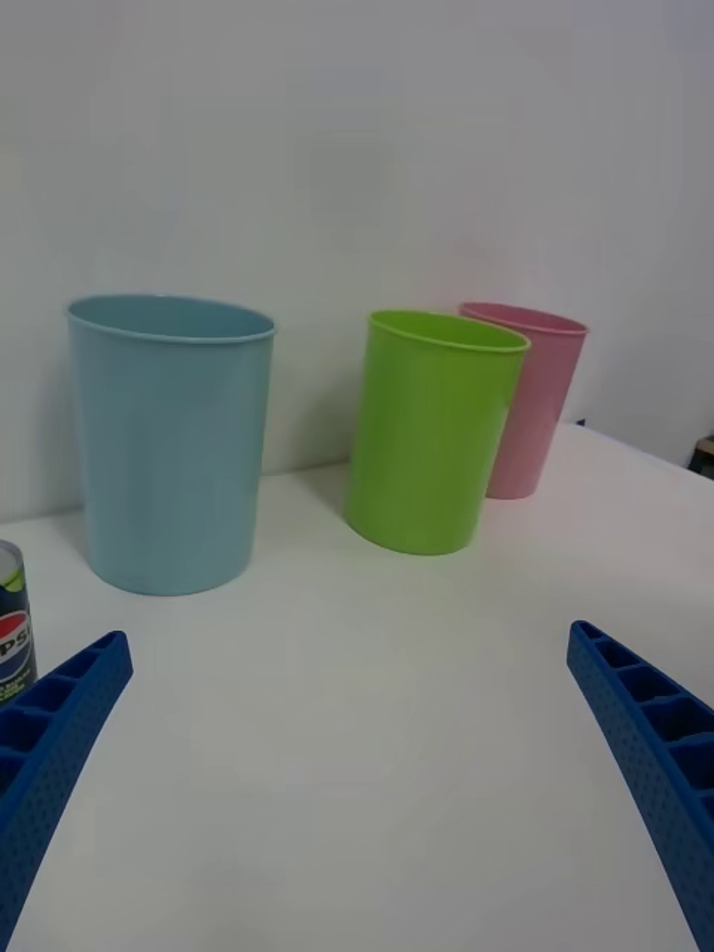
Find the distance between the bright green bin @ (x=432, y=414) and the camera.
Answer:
about 54.3 cm
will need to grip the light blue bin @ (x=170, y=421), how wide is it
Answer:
about 14.2 cm
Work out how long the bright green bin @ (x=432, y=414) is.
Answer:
about 26.1 cm
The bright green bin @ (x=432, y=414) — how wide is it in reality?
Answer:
about 14.1 cm
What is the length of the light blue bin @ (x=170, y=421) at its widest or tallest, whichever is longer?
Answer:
about 26.2 cm
